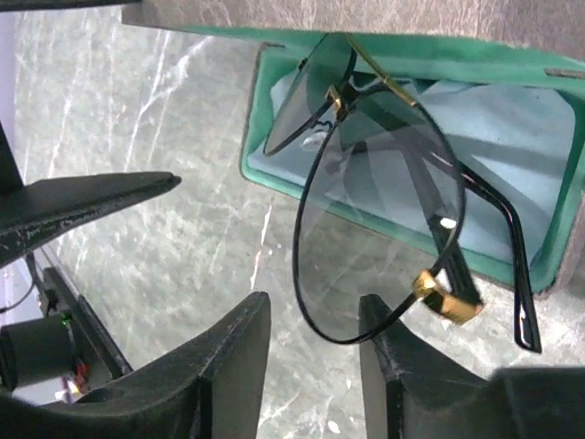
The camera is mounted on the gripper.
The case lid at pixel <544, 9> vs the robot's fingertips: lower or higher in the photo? higher
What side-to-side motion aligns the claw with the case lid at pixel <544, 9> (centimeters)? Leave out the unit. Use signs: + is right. 4.6
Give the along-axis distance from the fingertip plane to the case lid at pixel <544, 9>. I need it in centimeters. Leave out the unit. 1.2
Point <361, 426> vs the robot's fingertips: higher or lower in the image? lower
